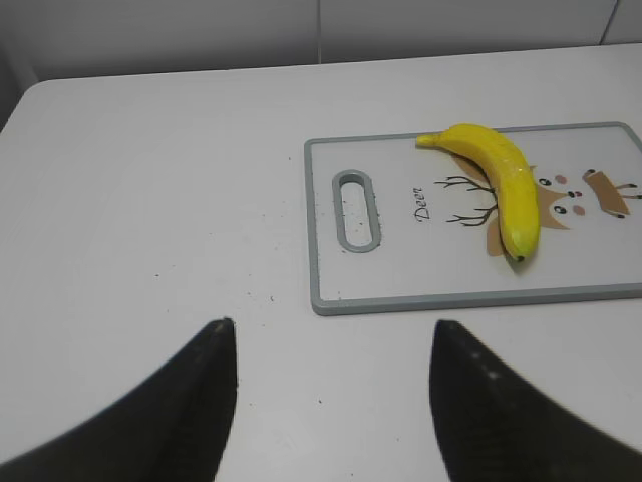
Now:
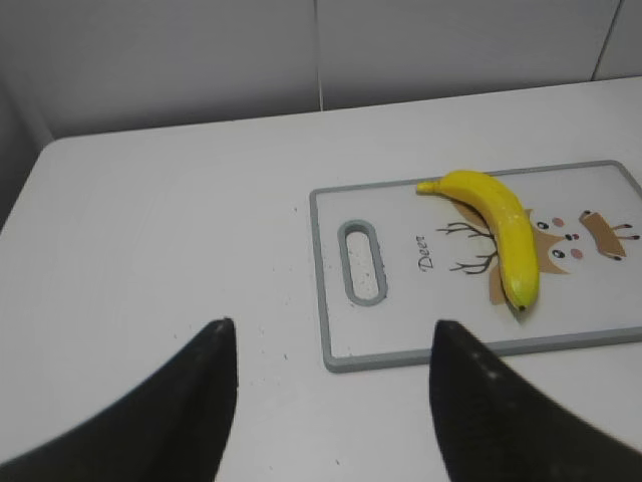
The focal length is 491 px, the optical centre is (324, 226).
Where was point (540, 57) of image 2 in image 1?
[548, 18]
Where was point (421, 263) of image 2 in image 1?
[418, 214]
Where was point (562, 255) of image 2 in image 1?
[563, 211]
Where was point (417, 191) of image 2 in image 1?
[417, 144]
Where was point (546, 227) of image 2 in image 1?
[548, 183]
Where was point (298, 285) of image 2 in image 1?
[288, 231]
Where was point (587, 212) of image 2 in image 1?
[591, 170]
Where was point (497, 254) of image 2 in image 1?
[496, 207]
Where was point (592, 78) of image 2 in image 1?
[600, 42]
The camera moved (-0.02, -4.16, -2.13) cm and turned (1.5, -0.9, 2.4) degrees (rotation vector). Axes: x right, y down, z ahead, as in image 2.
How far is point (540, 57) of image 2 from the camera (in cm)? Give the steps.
Match in image 1: (548, 18)
Lens distortion: small
Corrected for the turn = (548, 18) rotated by (-1.5, 0.9, -2.4) degrees = (546, 22)
Disparity in y = 22 − 57 = -35 px
Pixels from centre = 22 − 226 = -204 px
Depth = (focal length × move down − pixels from centre × move ahead) ÷ disparity = (491 × (-4.16) − (-204) × (-2.13)) ÷ (-35) = (-2042.56 − 434.52) ÷ (-35) = -2477.08 ÷ (-35) = 70.8 cm
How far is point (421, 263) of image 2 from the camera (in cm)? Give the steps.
Match in image 1: (418, 214)
Lens distortion: small
Corrected for the turn = (418, 214) rotated by (-1.5, 0.9, -2.4) degrees = (426, 223)
Disparity in y = 223 − 263 = -40 px
Pixels from centre = 223 − 226 = -3 px
Depth = (focal length × move down − pixels from centre × move ahead) ÷ disparity = (491 × (-4.16) − (-3) × (-2.13)) ÷ (-40) = (-2042.56 − 6.39) ÷ (-40) = -2048.95 ÷ (-40) = 51.2 cm
